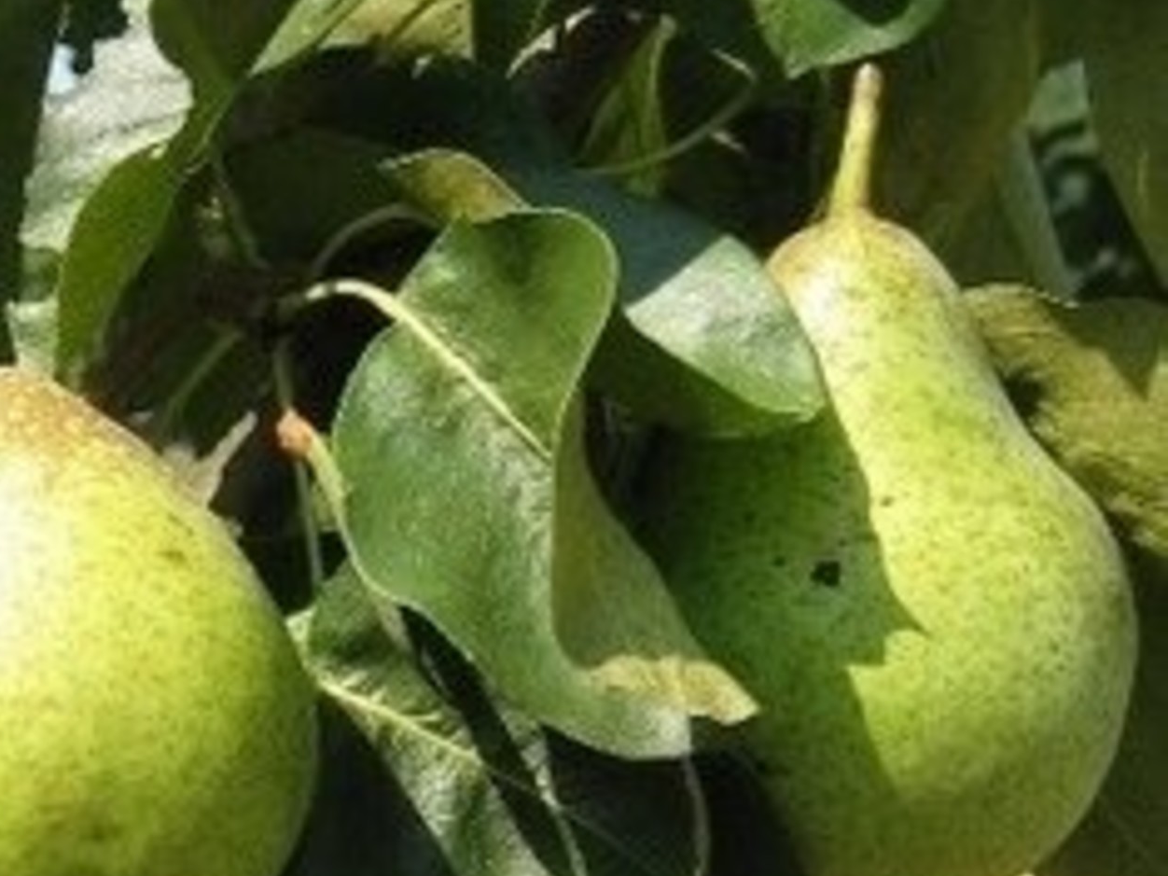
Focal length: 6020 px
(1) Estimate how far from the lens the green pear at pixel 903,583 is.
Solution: About 80.5 centimetres.
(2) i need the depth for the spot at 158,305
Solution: About 85.1 centimetres.
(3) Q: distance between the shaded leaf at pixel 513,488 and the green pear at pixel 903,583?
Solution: About 5.9 centimetres.
